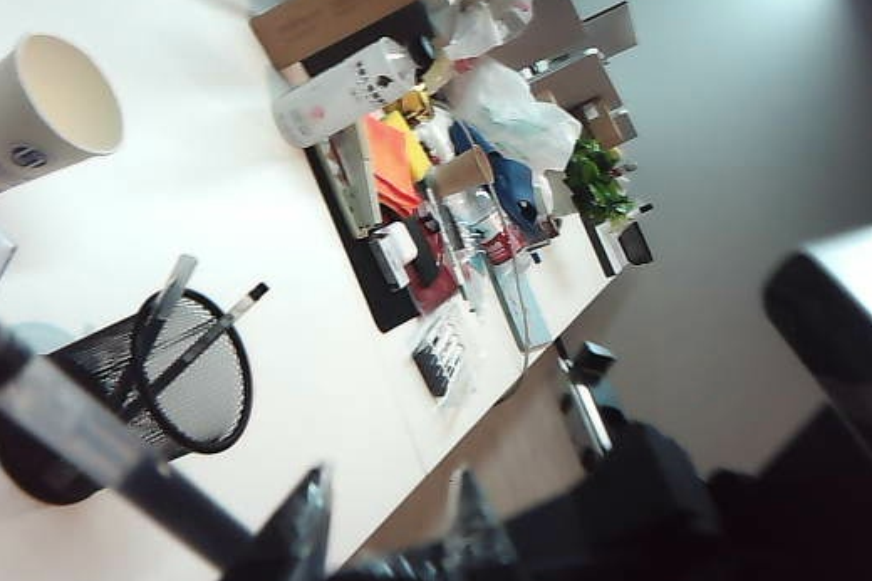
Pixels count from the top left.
Please report the left/right offset of the pen container at <190, 415> from the gripper. Tell me briefly. Answer: Estimate: 14.5 centimeters to the left.
Does the paper cup at <41, 113> appear on the right-hand side relative to the gripper? Reply YES or NO. Answer: NO
how far do I still have to push forward to be even with the paper cup at <41, 113>
Tell me briefly. Answer: Something like 29.8 centimeters.
